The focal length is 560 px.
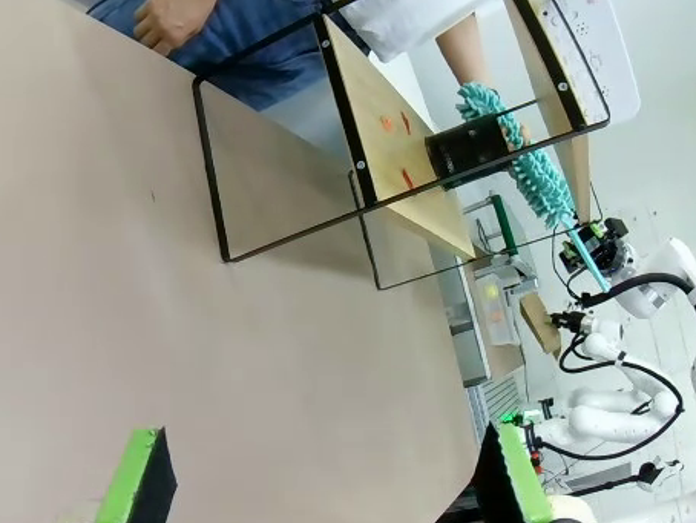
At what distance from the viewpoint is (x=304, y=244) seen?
680 mm

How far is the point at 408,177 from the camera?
0.57 meters

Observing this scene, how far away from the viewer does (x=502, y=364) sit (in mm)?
2194

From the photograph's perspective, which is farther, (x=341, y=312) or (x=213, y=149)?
(x=341, y=312)

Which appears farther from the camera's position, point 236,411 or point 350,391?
point 350,391

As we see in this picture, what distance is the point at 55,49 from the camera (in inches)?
15.01

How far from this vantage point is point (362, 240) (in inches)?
34.24

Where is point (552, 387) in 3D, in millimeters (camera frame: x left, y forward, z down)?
(-1322, 3339, 789)

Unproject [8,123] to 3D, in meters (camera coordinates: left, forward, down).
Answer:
(0.229, 0.321, -0.097)

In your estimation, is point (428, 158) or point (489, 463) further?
point (428, 158)

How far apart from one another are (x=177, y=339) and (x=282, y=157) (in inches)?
13.56

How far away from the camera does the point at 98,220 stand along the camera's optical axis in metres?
0.38

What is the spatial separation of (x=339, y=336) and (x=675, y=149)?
343.4 centimetres

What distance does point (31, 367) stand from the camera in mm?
291

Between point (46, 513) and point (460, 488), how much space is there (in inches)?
33.50

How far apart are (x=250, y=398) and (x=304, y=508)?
12.9 centimetres

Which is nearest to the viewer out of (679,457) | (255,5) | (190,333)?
(190,333)

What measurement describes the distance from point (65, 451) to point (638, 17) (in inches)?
113.89

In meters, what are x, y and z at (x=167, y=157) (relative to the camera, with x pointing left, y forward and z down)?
(0.162, 0.481, -0.096)

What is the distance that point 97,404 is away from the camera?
0.33 meters

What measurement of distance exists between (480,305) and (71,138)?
6.219 ft

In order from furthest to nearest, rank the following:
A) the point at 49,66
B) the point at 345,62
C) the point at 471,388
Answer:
the point at 471,388, the point at 345,62, the point at 49,66

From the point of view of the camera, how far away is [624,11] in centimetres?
224.4
